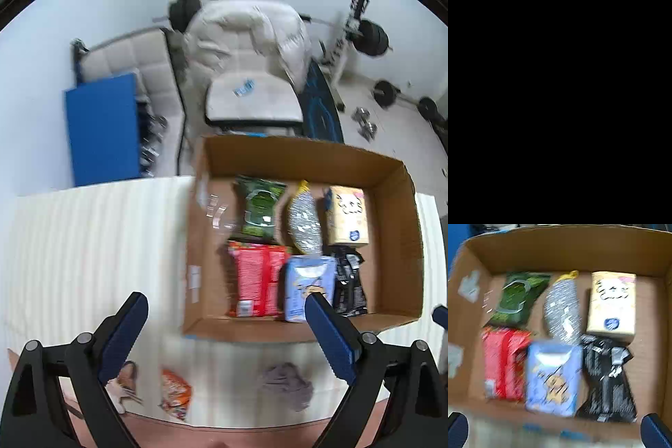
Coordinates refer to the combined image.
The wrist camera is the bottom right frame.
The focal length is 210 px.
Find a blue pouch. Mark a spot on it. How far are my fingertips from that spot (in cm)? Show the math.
Where the fingertips would meet: at (554, 409), depth ≈ 12.9 cm
Blue pouch: at (553, 384), depth ≈ 26.2 cm
Ahead = object depth - fingertip depth = 26.2 - 12.9 = 13.3 cm
Right of the fingertips ≈ 0.1 cm
Down from the fingertips ≈ 0.4 cm
Straight-line distance = √(ahead² + right² + down²) = √(13.3² + 0.1² + 0.4²) = 13.3 cm
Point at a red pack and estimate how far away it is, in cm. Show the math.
Position in the image: (503, 364)
Edge pixels: (499, 398), (507, 327)
Apparent size = √((507 - 499)² + (398 - 327)²) = 71 px
Physical size ≈ 10.1 cm
Distance = focal length · physical size / apparent size = 210 · 10.1 / 71 = 29.9 cm
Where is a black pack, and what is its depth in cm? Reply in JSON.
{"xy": [608, 384], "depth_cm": 25.8}
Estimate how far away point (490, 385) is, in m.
0.289
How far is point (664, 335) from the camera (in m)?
0.265
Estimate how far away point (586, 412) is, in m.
0.259
